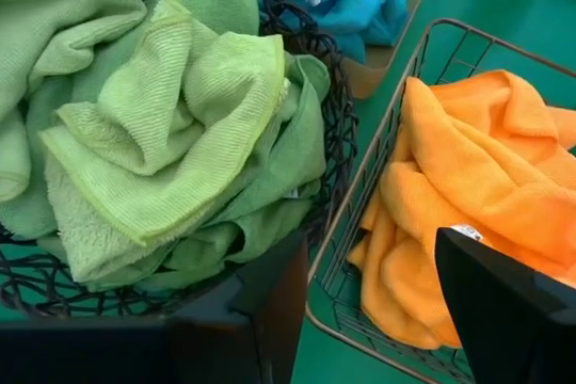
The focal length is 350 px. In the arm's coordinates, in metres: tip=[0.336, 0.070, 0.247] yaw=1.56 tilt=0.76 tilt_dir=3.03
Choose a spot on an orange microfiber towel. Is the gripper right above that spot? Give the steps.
Orange microfiber towel: at (483, 172)
Spot straight below the gripper: (324, 307)
Error right in the image: about 0.122 m
Error up in the image: about 0.097 m
Image right, in the arm's axes = (cos(yaw), sin(yaw)) = (cos(1.56), sin(1.56)) = (0.011, 1.000)
Image up, in the arm's axes = (-sin(yaw), cos(yaw)) = (-1.000, 0.011)
Move = error right * image right + error up * image up = 0.122 * (0.011, 1.000) + 0.097 * (-1.000, 0.011) = (-0.096, 0.123) m
New position = tip + move = (0.336, 0.070) + (-0.096, 0.123) = (0.240, 0.193) m
Length of the move = sqrt((-0.096)^2 + 0.123^2) = 0.156 m
Lined up (within 0.02 m)? 0.156 >= 0.02, so no
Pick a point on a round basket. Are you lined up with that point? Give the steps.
Round basket: at (37, 289)
Spot straight below the gripper: (324, 307)
Error right in the image: about -0.203 m
Error up in the image: about 0.004 m
Image right, in the arm's axes = (cos(yaw), sin(yaw)) = (cos(1.56), sin(1.56)) = (0.011, 1.000)
Image up, in the arm's axes = (-sin(yaw), cos(yaw)) = (-1.000, 0.011)
Move = error right * image right + error up * image up = -0.203 * (0.011, 1.000) + 0.004 * (-1.000, 0.011) = (-0.006, -0.203) m
New position = tip + move = (0.336, 0.070) + (-0.006, -0.203) = (0.330, -0.133) m
Length of the move = sqrt((-0.006)^2 + (-0.203)^2) = 0.203 m
Lined up (within 0.02 m)? 0.203 >= 0.02, so no
